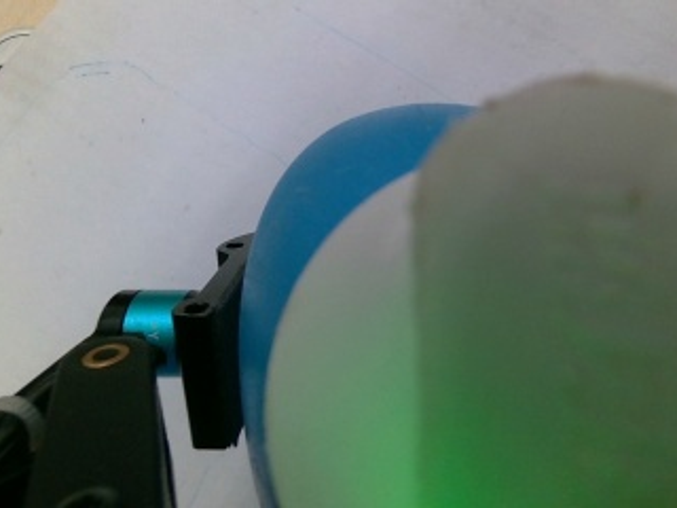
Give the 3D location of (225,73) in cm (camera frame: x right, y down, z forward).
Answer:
(-5.7, -9.1, 23.6)

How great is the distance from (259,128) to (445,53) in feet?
0.332

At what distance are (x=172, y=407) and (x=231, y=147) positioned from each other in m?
0.126

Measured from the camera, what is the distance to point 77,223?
23.0cm

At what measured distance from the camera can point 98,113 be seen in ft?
0.778

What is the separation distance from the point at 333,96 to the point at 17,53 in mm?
163

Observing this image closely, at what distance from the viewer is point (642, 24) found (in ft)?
0.739

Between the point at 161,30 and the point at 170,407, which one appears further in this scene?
the point at 161,30

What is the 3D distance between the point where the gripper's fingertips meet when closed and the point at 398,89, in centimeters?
14.7

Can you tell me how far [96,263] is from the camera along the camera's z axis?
22.6 centimetres

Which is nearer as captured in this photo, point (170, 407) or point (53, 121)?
point (170, 407)

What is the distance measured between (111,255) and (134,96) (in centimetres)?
8.1

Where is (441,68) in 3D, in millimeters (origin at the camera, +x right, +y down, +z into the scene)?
(52, -93, 228)

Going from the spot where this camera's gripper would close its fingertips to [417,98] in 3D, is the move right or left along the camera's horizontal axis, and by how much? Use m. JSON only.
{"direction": "right", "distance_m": 0.023}

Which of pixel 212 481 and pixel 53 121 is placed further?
pixel 53 121

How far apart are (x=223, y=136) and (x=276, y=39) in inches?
2.27

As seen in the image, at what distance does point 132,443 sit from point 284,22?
0.749ft

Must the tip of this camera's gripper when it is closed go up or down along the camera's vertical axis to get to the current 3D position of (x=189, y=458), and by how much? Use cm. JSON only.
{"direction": "down", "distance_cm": 8.4}

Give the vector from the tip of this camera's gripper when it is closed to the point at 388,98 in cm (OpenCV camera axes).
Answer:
(0.8, -8.5, 11.5)

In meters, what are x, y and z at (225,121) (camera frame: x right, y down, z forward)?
(-0.056, -0.066, 0.232)

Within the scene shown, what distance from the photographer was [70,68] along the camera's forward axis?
24.1cm

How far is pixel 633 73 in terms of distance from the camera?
222 mm

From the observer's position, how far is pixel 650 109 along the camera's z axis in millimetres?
220

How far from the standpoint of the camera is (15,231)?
231 millimetres

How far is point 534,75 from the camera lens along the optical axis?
0.225 m
